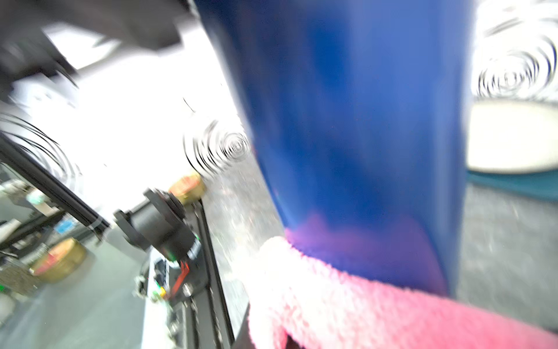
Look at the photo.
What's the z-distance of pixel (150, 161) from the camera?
0.600 m
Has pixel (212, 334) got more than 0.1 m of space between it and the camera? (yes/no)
Yes
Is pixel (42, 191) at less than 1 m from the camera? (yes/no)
Yes
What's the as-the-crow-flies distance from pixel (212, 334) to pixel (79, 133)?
0.570 m
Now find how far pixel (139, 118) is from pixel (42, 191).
0.288 m
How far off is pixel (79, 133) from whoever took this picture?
0.507 m
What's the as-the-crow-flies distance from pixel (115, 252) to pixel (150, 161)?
0.246 m
